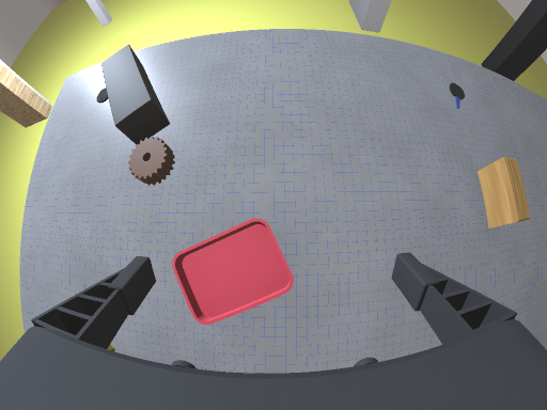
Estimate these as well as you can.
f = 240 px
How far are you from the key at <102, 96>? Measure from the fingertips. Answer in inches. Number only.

14.1

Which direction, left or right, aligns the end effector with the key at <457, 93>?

right

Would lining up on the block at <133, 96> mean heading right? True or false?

false

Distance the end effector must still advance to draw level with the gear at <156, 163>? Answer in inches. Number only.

5.4

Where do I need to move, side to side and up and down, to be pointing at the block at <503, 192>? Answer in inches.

right 10.3 and up 0.5

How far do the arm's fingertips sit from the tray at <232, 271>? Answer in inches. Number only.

4.9

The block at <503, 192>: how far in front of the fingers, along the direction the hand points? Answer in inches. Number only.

3.7

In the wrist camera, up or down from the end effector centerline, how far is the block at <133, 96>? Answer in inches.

up 4.0

